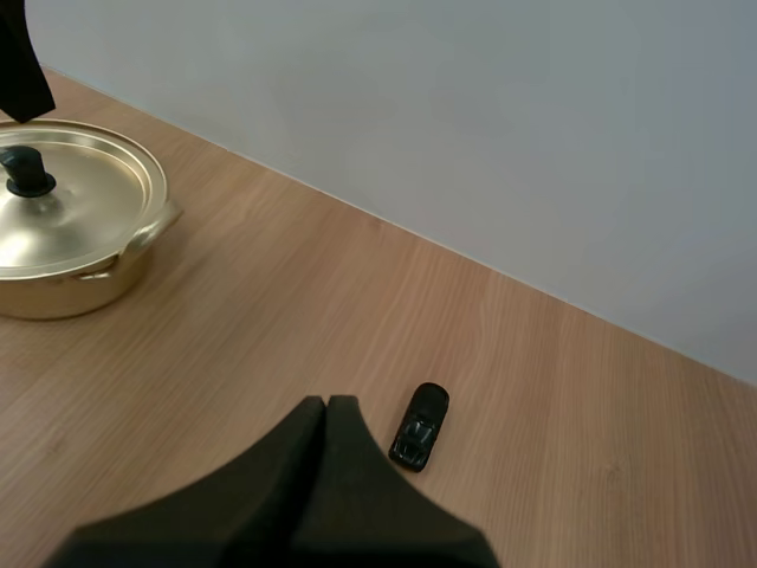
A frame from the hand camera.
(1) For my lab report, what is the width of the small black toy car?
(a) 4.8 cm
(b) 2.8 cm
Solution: (b)
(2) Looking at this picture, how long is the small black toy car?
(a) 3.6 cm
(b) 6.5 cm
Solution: (b)
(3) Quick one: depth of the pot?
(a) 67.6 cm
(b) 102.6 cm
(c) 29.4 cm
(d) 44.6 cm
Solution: (c)
